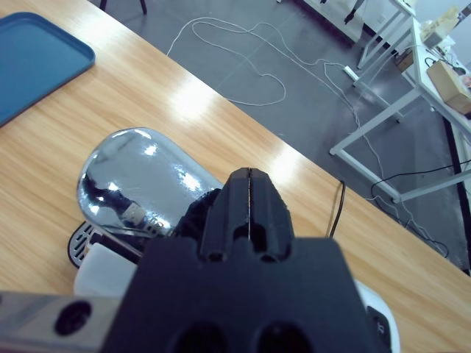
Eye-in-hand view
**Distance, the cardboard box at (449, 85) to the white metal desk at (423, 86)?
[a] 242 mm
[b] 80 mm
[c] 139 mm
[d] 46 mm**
c

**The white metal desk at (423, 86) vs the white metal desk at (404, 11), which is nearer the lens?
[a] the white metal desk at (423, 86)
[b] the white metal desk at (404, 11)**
a

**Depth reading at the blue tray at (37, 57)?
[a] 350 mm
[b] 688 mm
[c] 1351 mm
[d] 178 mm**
a

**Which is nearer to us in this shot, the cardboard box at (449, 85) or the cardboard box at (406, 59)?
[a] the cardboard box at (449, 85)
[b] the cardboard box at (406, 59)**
a

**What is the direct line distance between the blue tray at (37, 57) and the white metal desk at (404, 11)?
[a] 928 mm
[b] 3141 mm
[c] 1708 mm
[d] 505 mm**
b

